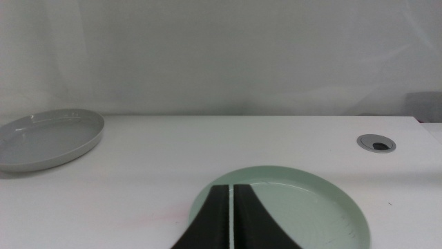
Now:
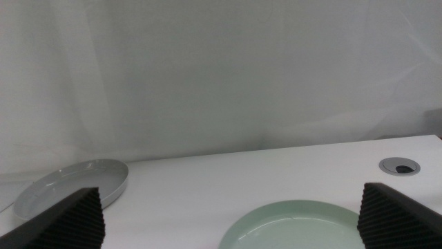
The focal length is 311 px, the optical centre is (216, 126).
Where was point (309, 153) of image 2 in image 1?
[291, 123]
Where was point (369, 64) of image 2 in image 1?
[362, 39]
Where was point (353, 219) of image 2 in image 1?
[329, 189]
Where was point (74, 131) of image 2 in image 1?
[48, 76]
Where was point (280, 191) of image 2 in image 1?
[258, 156]
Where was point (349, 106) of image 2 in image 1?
[335, 80]
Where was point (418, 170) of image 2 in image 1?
[394, 148]
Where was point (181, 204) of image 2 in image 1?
[157, 161]
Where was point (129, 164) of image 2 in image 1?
[105, 117]
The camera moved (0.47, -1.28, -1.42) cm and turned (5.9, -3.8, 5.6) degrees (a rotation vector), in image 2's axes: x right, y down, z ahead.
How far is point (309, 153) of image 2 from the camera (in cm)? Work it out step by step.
Same point in image 1: (291, 123)
Lens distortion: small
Corrected for the turn = (291, 123) rotated by (-5.9, 3.8, -5.6) degrees = (314, 147)
Shift in y = 147 - 153 = -6 px, too small to triangulate
Depth ~ 58.2 cm
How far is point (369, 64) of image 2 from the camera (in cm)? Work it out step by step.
Same point in image 1: (362, 39)
Lens distortion: small
Corrected for the turn = (362, 39) rotated by (-5.9, 3.8, -5.6) degrees = (376, 56)
Shift in y = 56 - 64 = -8 px, too small to triangulate
Depth ~ 58.4 cm
